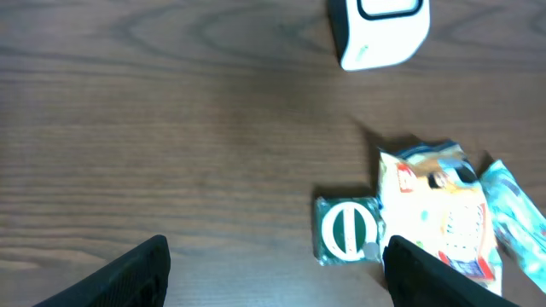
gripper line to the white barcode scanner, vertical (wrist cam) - Up: 7 cm.
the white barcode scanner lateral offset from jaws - Right: 10 cm.
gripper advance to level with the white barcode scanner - 23 cm.
